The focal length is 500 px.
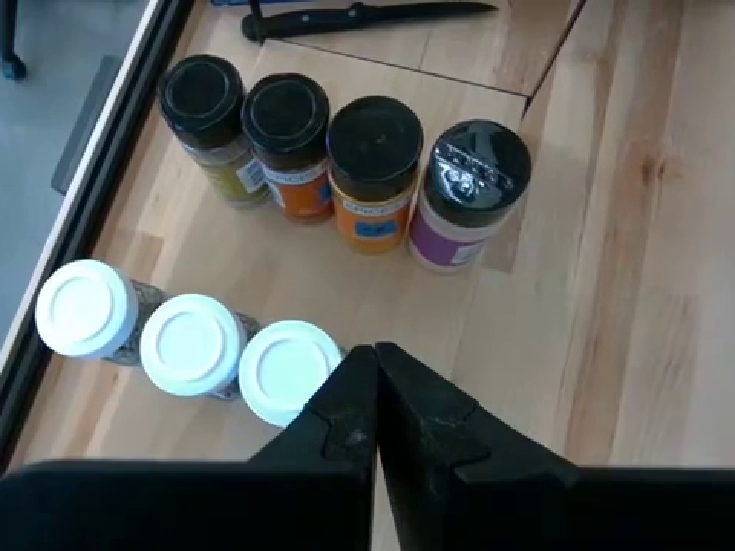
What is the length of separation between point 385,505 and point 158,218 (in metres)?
0.27

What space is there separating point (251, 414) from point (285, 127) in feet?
0.57

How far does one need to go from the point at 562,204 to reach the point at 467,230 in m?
0.17

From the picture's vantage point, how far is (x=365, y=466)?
0.188ft

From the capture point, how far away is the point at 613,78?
409mm

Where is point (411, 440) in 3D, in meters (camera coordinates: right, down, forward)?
(0.006, 0.024, 0.074)

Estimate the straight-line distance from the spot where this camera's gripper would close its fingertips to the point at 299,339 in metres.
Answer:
0.10

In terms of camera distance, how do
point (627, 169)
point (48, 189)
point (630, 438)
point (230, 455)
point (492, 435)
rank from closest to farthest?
point (492, 435)
point (230, 455)
point (630, 438)
point (627, 169)
point (48, 189)

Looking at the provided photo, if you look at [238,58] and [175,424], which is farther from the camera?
[238,58]

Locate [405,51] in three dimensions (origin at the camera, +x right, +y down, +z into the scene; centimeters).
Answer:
(3.0, -18.7, 41.9)

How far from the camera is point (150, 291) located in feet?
0.79

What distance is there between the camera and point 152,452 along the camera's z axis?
29.9cm

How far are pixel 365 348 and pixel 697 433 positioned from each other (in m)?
0.34

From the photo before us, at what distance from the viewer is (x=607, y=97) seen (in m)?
0.41

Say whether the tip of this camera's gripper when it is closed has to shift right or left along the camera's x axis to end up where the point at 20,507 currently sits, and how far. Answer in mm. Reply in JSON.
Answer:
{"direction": "left", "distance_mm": 25}

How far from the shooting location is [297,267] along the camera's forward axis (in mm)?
327

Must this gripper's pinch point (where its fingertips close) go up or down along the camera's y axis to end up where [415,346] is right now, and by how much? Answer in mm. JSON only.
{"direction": "down", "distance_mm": 25}

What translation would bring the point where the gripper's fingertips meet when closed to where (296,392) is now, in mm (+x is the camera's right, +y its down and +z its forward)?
(-30, 29, 95)

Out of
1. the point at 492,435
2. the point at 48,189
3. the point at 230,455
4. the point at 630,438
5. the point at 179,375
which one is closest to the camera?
the point at 492,435

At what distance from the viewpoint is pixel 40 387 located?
0.35 meters

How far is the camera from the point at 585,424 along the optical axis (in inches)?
13.63

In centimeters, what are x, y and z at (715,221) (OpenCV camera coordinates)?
(25.1, -3.9, 38.1)

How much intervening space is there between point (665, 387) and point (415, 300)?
183 millimetres

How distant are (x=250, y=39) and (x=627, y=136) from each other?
1.036 feet

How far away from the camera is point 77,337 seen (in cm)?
20.9

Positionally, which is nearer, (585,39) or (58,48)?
(585,39)

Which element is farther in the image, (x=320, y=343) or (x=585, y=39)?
(x=585, y=39)
